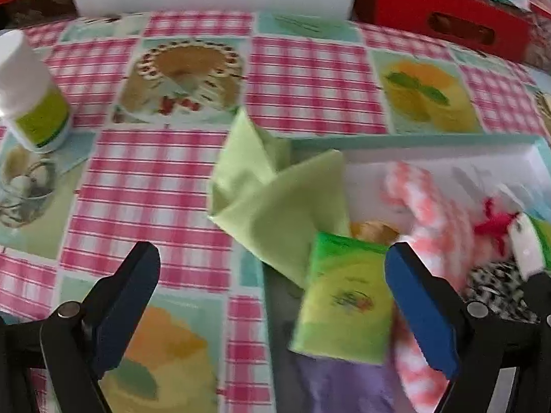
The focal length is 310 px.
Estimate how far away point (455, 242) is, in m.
0.154
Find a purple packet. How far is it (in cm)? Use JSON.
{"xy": [337, 390], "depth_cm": 12.9}
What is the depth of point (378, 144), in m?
0.216
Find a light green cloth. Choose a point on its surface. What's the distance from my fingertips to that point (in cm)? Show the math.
Where the fingertips would meet: pixel (269, 242), depth ≈ 13.1 cm
Light green cloth: pixel (272, 205), depth ≈ 16.2 cm
Ahead = object depth − fingertip depth = 16.2 − 13.1 = 3.1 cm
Right of the fingertips ≈ 0.2 cm
Down from the fingertips ≈ -1.2 cm
Distance = √(ahead² + right² + down²) = √(3.1² + 0.2² + (-1.2)²) = 3.3 cm
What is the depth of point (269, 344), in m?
0.136
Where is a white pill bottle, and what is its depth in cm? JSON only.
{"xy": [19, 86], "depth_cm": 16.5}
